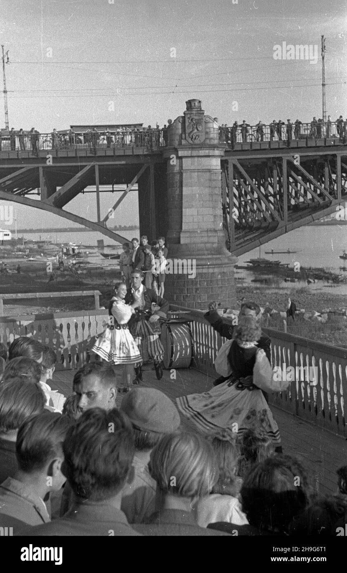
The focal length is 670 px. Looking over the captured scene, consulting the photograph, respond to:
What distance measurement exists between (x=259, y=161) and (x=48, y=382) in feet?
75.6

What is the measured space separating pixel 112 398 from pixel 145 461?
1.22m

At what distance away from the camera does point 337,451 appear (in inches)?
253

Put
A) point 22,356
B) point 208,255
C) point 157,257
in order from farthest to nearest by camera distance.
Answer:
point 208,255 > point 157,257 > point 22,356

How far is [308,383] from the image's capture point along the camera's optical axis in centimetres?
752

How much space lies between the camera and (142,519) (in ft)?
9.59

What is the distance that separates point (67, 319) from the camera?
11.5 m

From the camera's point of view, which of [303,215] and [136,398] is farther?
[303,215]

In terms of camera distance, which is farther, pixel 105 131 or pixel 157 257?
pixel 105 131

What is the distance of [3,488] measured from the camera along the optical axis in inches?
112

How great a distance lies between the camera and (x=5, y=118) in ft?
70.0

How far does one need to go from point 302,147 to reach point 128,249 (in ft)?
55.8

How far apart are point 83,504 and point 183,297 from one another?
80.1 feet

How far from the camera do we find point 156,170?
2869 cm

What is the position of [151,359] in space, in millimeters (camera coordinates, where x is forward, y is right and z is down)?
(9992, -331, 1087)

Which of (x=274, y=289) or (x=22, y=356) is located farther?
(x=274, y=289)

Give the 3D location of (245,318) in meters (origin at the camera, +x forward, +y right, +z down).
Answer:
(5.93, 0.64, 0.28)

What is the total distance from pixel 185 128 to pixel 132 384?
19051 millimetres

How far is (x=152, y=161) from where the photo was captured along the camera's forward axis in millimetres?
28344

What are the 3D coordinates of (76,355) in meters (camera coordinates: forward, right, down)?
(11.41, -1.65, 1.16)

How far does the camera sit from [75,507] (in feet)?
8.07

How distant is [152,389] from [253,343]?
98.3 inches
